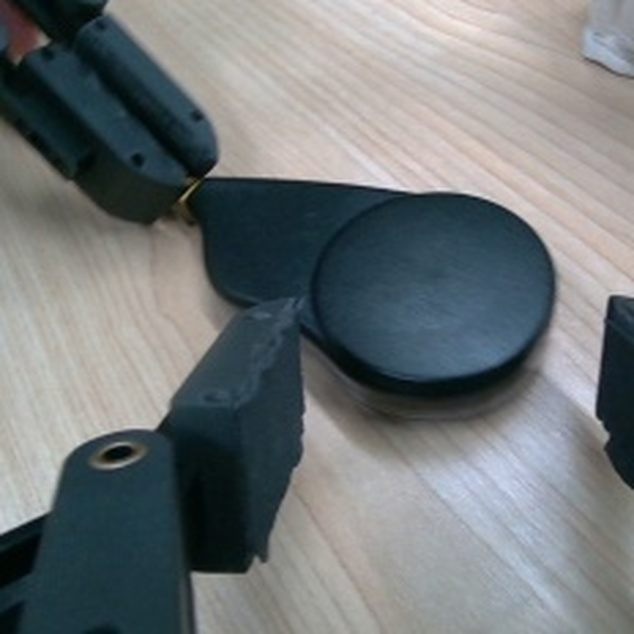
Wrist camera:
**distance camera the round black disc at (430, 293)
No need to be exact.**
About 10 cm from the camera.

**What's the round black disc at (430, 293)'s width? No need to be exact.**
Something like 4 cm.

